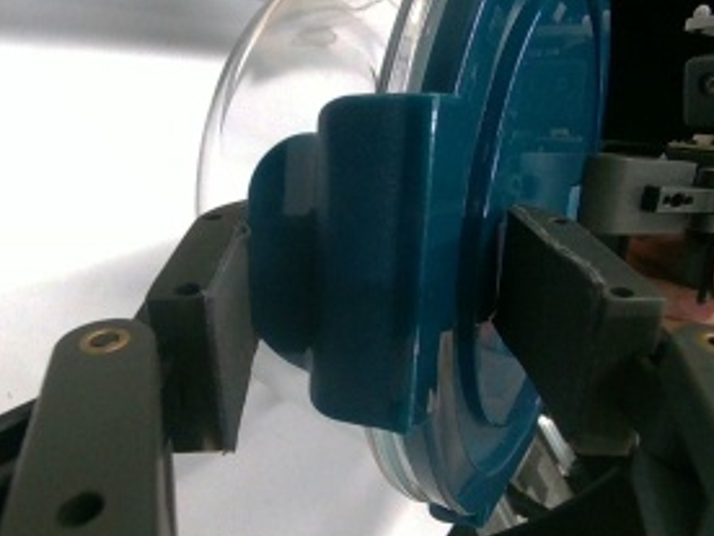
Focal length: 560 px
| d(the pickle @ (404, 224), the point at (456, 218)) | no pickle visible |
| the lid latch depth value | 0.096 m |
